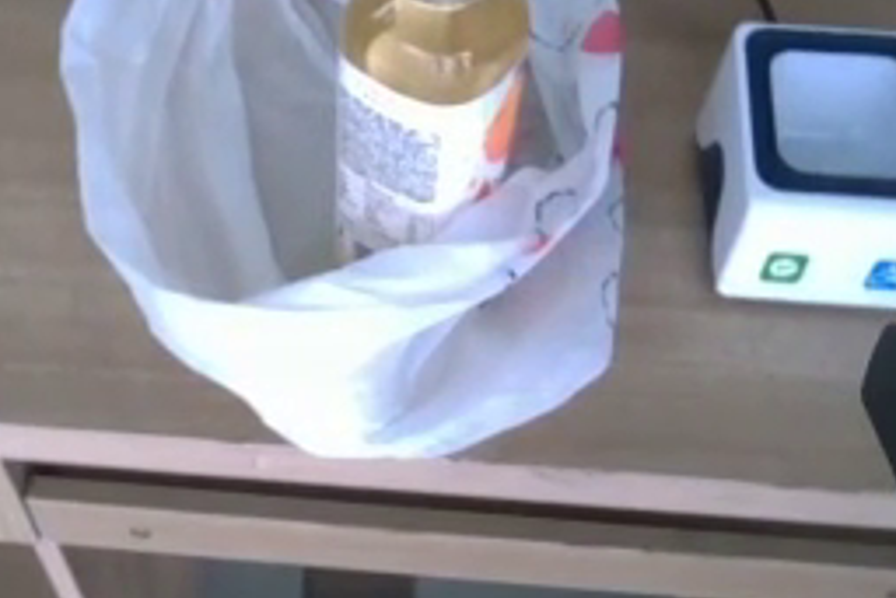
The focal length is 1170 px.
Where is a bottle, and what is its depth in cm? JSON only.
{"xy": [439, 12], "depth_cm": 39.4}
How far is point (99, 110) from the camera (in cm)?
49.2
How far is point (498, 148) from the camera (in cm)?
44.7
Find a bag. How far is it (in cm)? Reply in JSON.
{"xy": [400, 351], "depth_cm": 43.3}
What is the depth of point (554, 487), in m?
0.477
